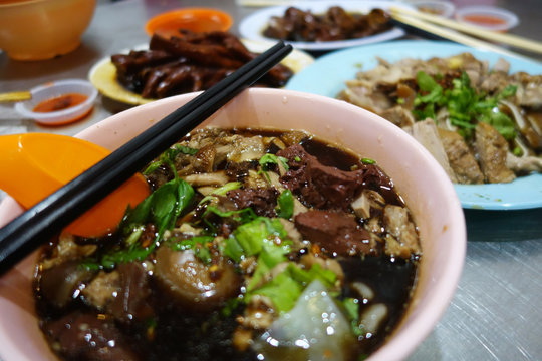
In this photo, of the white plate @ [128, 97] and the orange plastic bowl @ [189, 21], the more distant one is the orange plastic bowl.
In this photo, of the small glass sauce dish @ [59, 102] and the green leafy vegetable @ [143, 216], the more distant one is the small glass sauce dish.
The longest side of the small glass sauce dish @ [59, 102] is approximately 6.4 cm.
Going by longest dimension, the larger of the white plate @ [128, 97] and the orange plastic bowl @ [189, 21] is the white plate.
